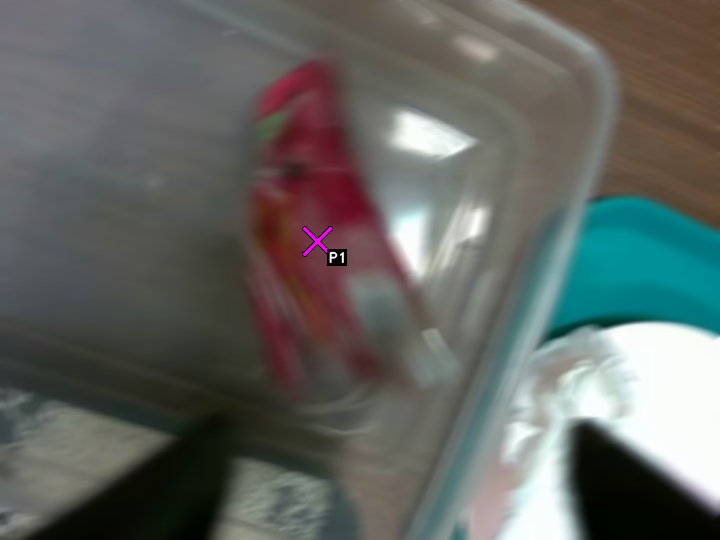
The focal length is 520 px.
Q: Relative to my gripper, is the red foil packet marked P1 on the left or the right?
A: left
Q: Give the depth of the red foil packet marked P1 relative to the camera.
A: about 221 millimeters
